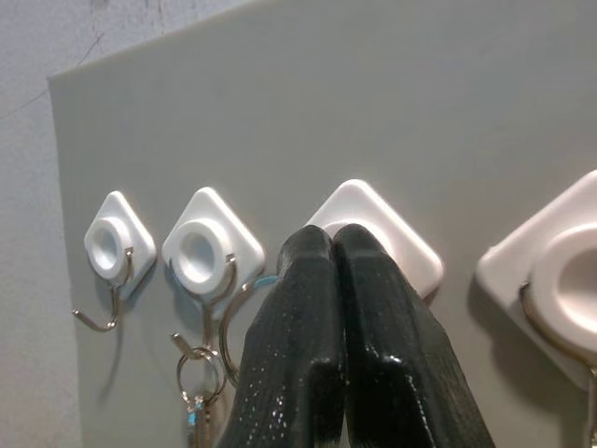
Of the spot at pixel x=159, y=147 and the spot at pixel x=440, y=62, which one is farther from the camera?
A) the spot at pixel x=440, y=62
B) the spot at pixel x=159, y=147
B
Compare the depth of the spot at pixel x=215, y=292 and the spot at pixel x=156, y=264. Which is farther?
A) the spot at pixel x=156, y=264
B) the spot at pixel x=215, y=292
A
What is the depth value of the spot at pixel x=34, y=101?
A) 44.6 cm
B) 10.5 cm
C) 91.7 cm
D) 21.7 cm
D
Checking: how far is the spot at pixel x=446, y=312 from my camera right now?
A) 10.8 cm
B) 19.1 cm
A
How far is the spot at pixel x=445, y=26 from me, looking through this camera?
A) 28.9 cm
B) 17.2 cm
C) 6.1 cm
D) 10.2 cm
D
How long would a straight line from the spot at pixel x=445, y=26 to the spot at pixel x=159, y=147 be?
A) 12.0 cm
B) 25.3 cm
C) 53.5 cm
D) 113.2 cm
A
